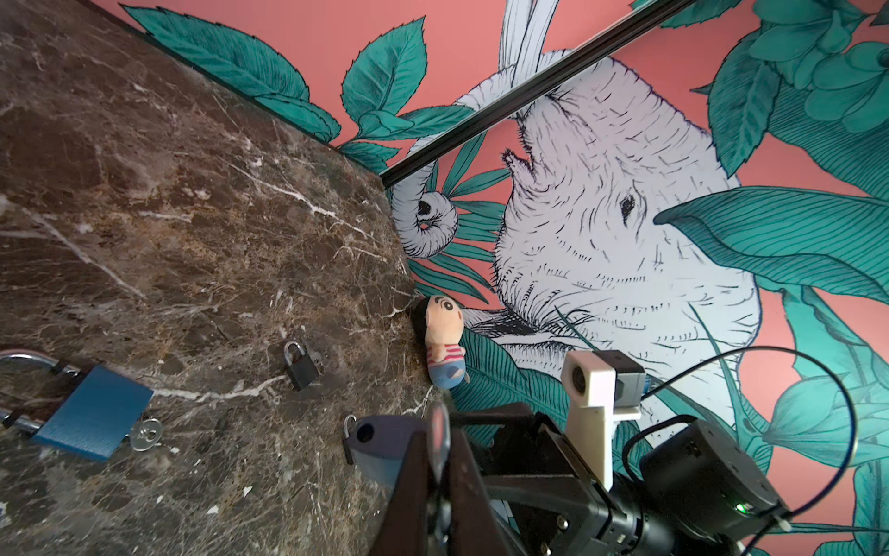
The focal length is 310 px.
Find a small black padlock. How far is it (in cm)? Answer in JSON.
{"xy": [301, 369], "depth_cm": 35.5}
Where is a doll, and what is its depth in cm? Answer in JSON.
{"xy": [436, 317], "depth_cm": 60.8}
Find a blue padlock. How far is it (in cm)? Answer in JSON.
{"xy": [94, 420], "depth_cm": 19.7}
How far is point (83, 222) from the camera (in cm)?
24.0
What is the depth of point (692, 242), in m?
0.591
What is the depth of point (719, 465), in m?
0.216
